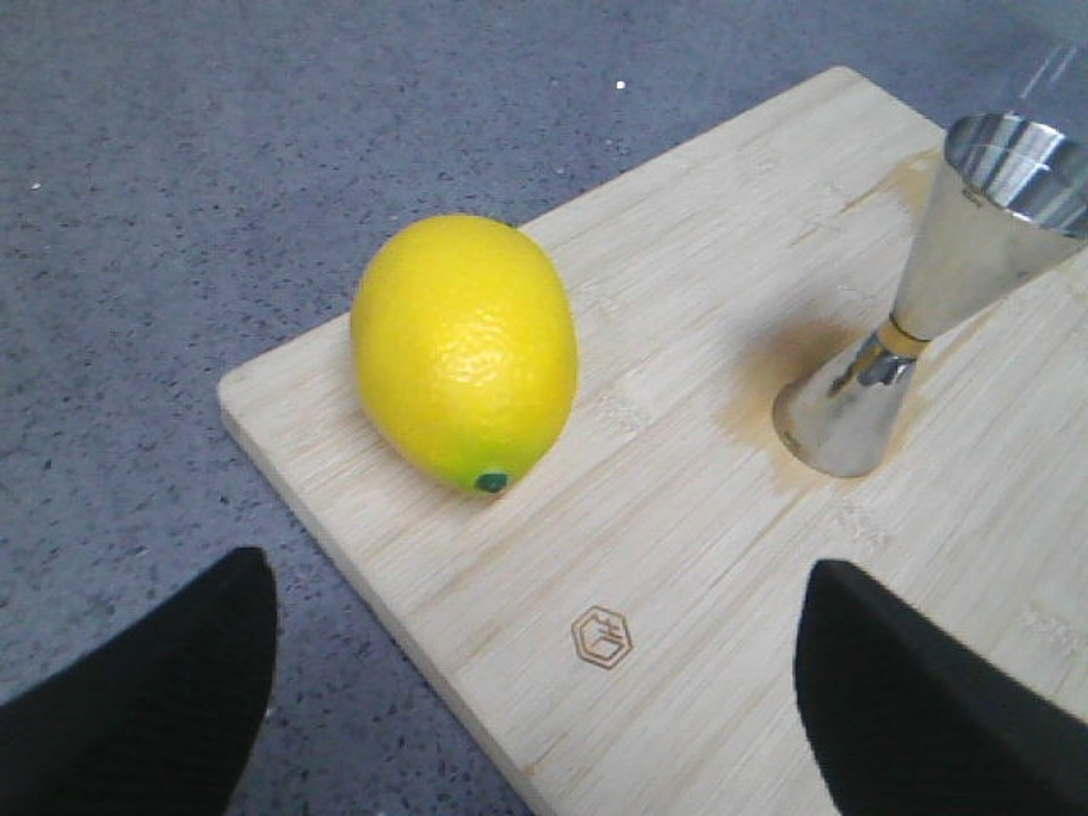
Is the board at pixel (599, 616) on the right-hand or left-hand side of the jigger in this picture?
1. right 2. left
2. left
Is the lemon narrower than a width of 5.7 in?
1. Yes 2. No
1. Yes
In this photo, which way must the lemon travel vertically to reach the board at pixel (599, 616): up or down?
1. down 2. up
1. down
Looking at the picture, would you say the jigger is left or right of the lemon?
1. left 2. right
2. right
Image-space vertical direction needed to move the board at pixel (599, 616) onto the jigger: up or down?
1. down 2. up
2. up
